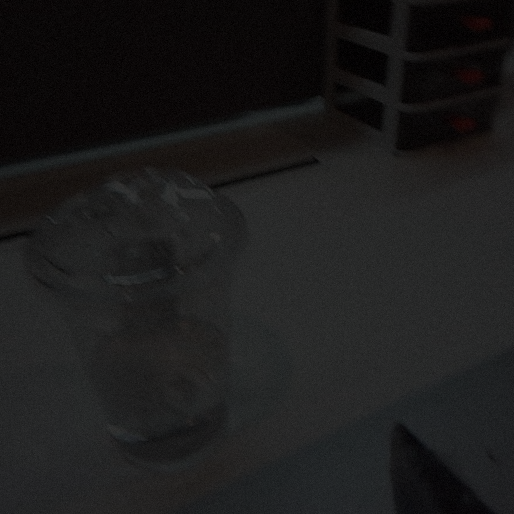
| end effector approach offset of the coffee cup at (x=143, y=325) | 101 mm |
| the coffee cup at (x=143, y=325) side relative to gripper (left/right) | left |
